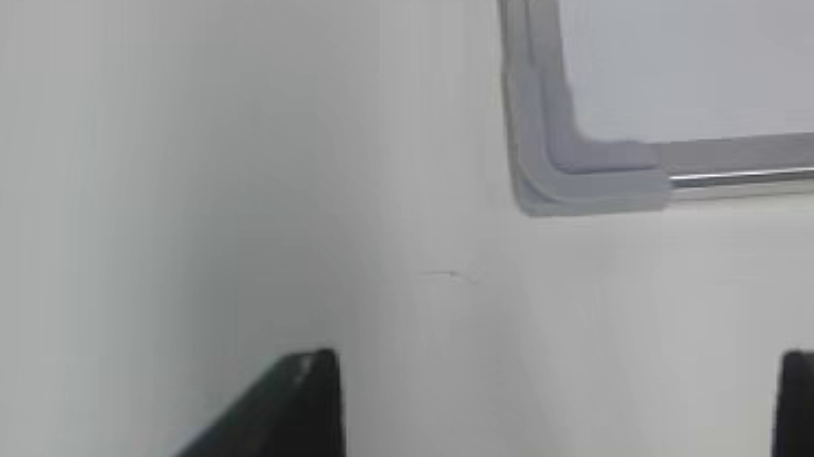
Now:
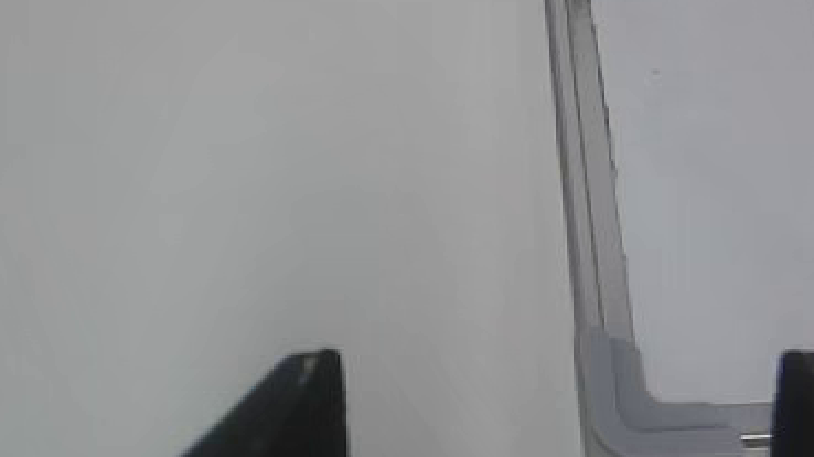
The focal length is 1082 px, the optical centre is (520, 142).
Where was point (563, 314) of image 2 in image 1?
[491, 47]
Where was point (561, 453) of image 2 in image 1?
[489, 192]
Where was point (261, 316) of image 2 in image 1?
[166, 51]
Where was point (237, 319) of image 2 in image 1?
[140, 54]
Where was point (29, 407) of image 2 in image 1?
out of view
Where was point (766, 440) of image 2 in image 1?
[694, 176]
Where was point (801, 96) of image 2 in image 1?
out of view
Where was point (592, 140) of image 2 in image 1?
out of view
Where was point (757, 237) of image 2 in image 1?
out of view
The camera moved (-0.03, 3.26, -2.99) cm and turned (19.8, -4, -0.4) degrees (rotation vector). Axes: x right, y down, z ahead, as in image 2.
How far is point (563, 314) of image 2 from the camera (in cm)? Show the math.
In image 1: (491, 47)
Lens distortion: small
Corrected for the turn = (491, 47) rotated by (-19.8, 4, 0.4) degrees = (567, 428)
Shift in y = 428 − 314 = 114 px
Pixels from centre = 428 − 142 = 286 px
Depth = (focal length × move down − pixels from centre × move ahead) ÷ shift = (1082 × 3.26 − 286 × (-2.99)) ÷ 114 = (3527.32 − (-855.14)) ÷ 114 = 4382.46 ÷ 114 = 38.4 cm
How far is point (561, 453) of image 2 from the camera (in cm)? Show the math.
In image 1: (489, 192)
Lens distortion: small
Corrected for the turn = (489, 192) rotated by (-19.8, 4, 0.4) degrees = (564, 589)
Shift in y = 589 − 453 = 136 px
Pixels from centre = 589 − 142 = 447 px
Depth = (focal length × move down − pixels from centre × move ahead) ÷ shift = (1082 × 3.26 − 447 × (-2.99)) ÷ 136 = (3527.32 − (-1336.53)) ÷ 136 = 4863.85 ÷ 136 = 35.8 cm
